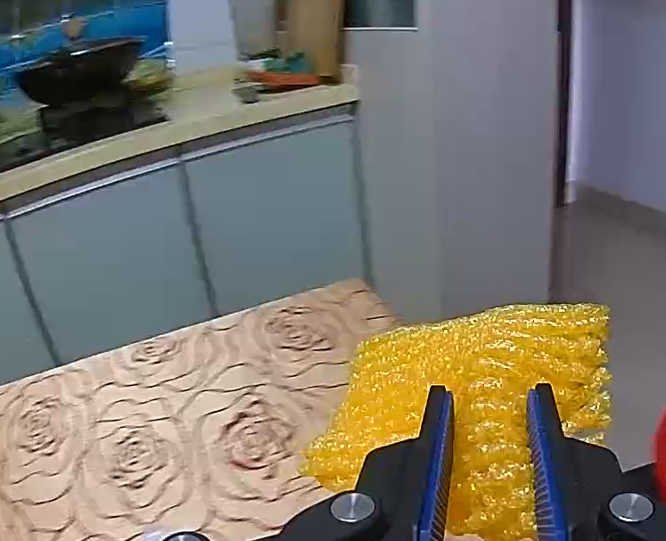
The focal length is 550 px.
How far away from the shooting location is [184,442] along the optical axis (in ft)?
1.291

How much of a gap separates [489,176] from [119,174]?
0.707 meters

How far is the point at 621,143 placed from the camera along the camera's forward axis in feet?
6.827

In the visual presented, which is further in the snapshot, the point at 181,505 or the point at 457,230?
the point at 457,230

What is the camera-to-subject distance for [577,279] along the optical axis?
1.787 m

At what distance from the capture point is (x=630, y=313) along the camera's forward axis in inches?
61.10

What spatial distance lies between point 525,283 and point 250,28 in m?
1.009

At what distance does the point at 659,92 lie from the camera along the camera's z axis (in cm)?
182.0

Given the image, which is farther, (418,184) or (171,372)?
(418,184)

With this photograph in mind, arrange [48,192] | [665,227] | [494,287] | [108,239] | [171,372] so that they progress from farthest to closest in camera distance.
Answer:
[665,227] → [494,287] → [108,239] → [48,192] → [171,372]

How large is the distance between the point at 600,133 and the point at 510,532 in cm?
244.9

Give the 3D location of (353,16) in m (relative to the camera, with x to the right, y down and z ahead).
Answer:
(0.019, -0.525, 1.064)

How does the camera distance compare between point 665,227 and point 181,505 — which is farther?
point 665,227

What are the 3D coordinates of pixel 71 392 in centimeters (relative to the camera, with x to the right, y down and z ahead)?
(-25.0, 10.8, 46.3)

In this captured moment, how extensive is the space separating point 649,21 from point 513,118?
4.390ft

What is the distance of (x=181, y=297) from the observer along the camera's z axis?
3.625ft

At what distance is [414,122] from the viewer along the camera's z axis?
965 millimetres

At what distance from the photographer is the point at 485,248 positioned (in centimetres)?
107.8

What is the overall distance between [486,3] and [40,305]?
99.4 cm

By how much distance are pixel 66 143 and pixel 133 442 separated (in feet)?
2.641

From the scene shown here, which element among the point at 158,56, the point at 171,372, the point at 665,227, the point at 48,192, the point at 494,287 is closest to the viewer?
the point at 171,372

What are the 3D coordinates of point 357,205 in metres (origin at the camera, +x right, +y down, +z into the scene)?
(0.052, -0.144, 1.225)

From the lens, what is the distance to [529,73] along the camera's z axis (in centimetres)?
95.6
